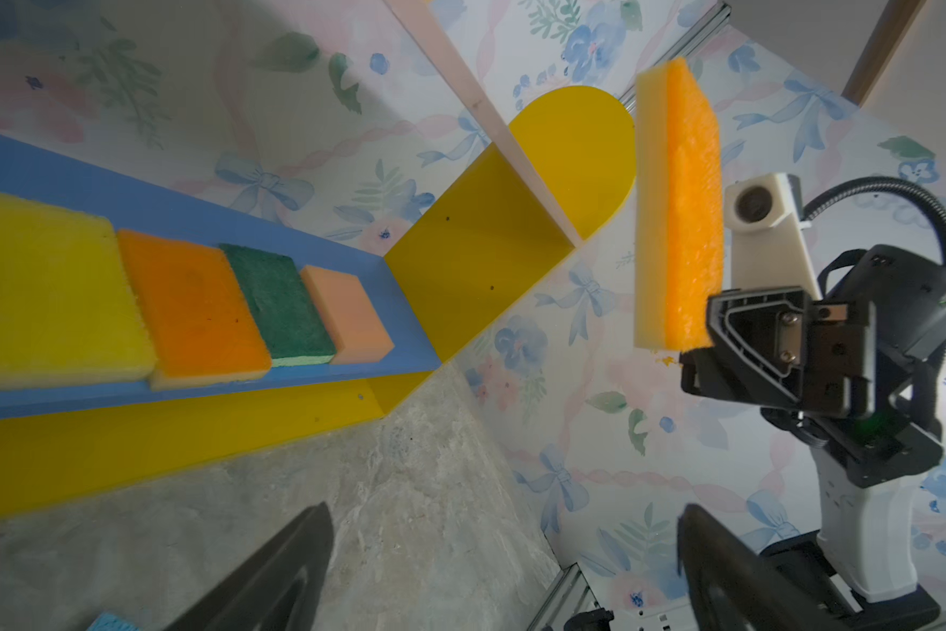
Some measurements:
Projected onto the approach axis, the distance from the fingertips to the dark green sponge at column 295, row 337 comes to 8.7 inches.
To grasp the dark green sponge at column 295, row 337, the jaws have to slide left.
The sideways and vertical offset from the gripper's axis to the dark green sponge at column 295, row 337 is 7.1 inches to the left and 2.8 inches down.
